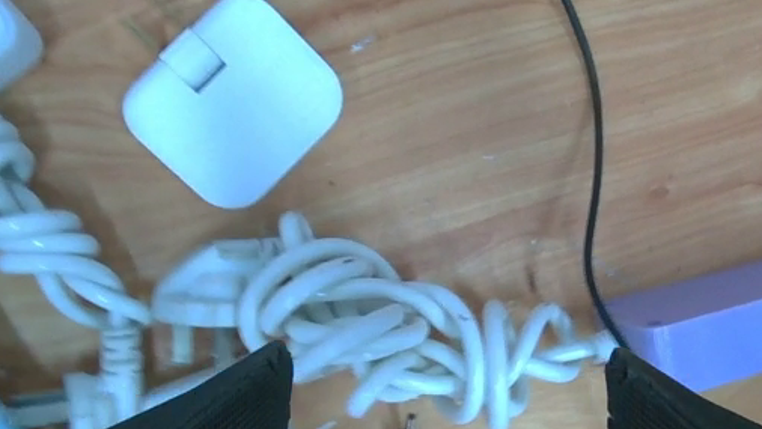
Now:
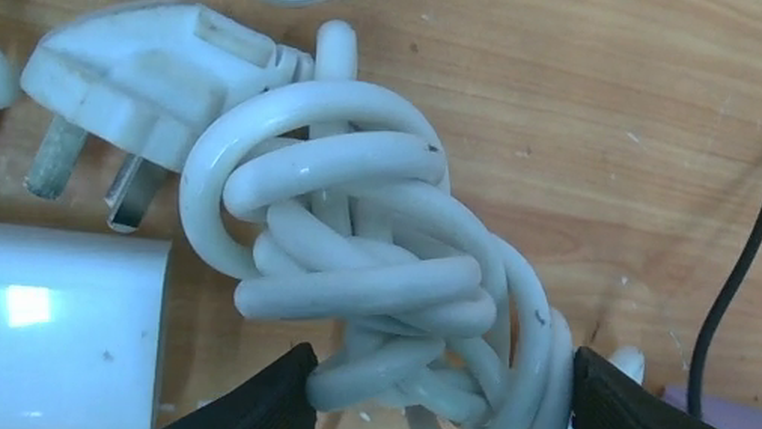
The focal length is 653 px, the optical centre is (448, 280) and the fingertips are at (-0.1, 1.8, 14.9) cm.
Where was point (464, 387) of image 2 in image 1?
[441, 373]
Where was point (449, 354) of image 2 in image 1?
[421, 357]
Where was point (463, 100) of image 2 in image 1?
[372, 194]
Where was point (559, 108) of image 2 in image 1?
[433, 167]
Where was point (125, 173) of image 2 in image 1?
[214, 337]
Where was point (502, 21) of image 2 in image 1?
[372, 141]
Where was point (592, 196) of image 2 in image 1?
[483, 204]
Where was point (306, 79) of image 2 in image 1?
[280, 251]
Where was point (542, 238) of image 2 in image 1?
[464, 244]
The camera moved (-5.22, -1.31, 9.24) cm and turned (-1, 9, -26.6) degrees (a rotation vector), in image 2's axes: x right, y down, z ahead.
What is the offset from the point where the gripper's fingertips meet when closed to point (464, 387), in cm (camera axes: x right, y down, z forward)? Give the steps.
Match in image 1: (441, 373)
Lens distortion: small
Without the rotation = (441, 373) rotated by (1, -9, 26.6) degrees = (302, 327)
Disparity in x = 302 - 464 = -162 px
Pixels from centre = 302 - 448 = -146 px
Depth = (focal length * move right - pixels from centre * move ahead) / disparity = (653 * (-5.22) - (-146) * 9.24) / (-162) = (-3408.66 - (-1349.04)) / (-162) = -2059.62 / (-162) = 12.7 cm
Right of the camera = (x - centre x) * depth / focal length = (464 - 448) * 12.7 / 653 = 0.3 cm
Down from the camera = (y - centre y) * depth / focal length = (387 - 280) * 12.7 / 653 = 2.1 cm
Offset = (right, down, depth) - fingertips = (0.3, 2.1, 12.7) - (-0.1, 1.8, 14.9) = (0.4, 0.3, -2.2) cm
Would the fingertips close on that exact spot? maybe
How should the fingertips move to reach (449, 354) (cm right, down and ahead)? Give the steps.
Match in image 1: (421, 357)
Lens distortion: small
Without the rotation = (421, 357) rotated by (1, -9, 26.6) degrees = (291, 303)
Disparity in x = 291 - 449 = -158 px
Pixels from centre = 291 - 448 = -157 px
Depth = (focal length * move right - pixels from centre * move ahead) / disparity = (653 * (-5.22) - (-157) * 9.24) / (-158) = (-3408.66 - (-1450.68)) / (-158) = -1957.98 / (-158) = 12.4 cm
Right of the camera = (x - centre x) * depth / focal length = (449 - 448) * 12.4 / 653 = 0.0 cm
Down from the camera = (y - centre y) * depth / focal length = (354 - 280) * 12.4 / 653 = 1.4 cm
Offset = (right, down, depth) - fingertips = (0.0, 1.4, 12.4) - (-0.1, 1.8, 14.9) = (0.1, -0.4, -2.5) cm
Would the fingertips close on that exact spot? no
